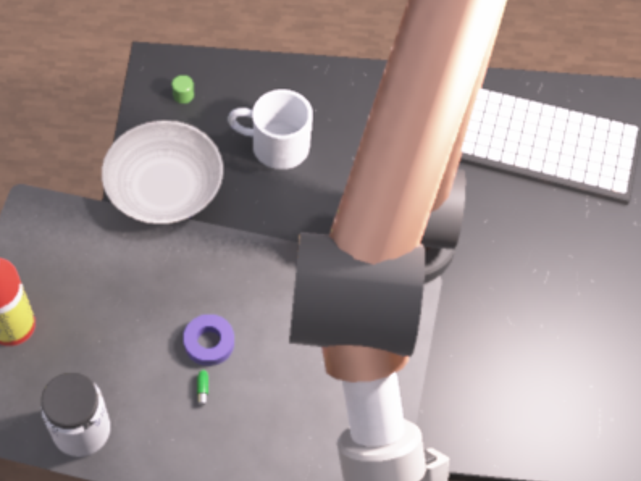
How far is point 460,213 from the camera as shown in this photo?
4.466 feet

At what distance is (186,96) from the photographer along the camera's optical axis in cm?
157.7

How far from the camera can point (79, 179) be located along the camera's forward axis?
8.102 ft

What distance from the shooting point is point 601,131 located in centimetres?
158.6

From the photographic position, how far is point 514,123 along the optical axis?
1585 mm

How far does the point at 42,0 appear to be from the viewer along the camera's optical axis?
8.927 feet

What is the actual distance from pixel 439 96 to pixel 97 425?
58.3 cm

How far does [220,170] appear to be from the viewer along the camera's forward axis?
149.2cm

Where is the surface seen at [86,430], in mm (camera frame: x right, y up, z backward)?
(-271, -220, -1252)

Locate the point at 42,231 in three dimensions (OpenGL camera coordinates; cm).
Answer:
(-37.9, 1.2, -147.3)

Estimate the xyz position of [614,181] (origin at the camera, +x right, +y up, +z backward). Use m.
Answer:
(0.398, 0.080, -1.549)

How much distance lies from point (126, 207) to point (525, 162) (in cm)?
55.3

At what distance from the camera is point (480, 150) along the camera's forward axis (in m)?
1.559

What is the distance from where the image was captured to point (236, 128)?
1.541 m

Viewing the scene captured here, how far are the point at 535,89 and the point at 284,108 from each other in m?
0.372
